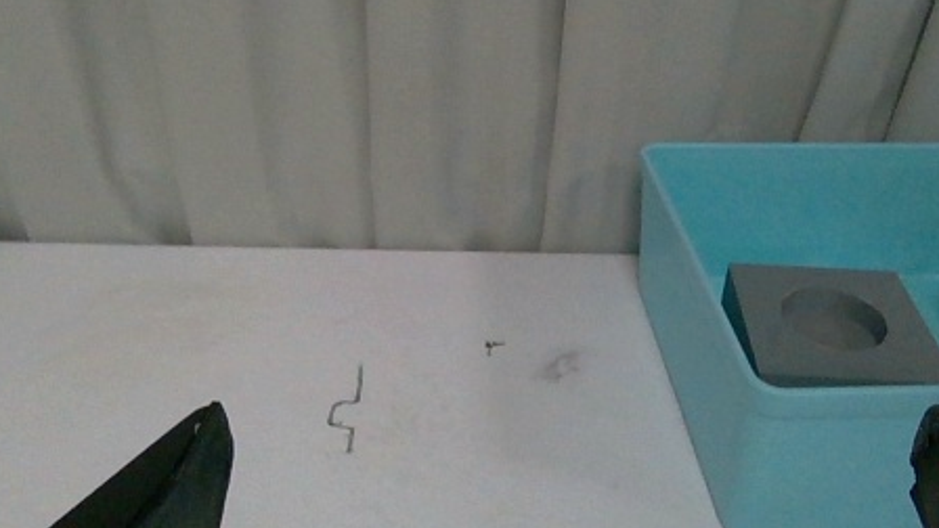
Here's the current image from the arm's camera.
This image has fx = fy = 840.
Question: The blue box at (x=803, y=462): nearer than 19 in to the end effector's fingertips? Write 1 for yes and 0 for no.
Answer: 1

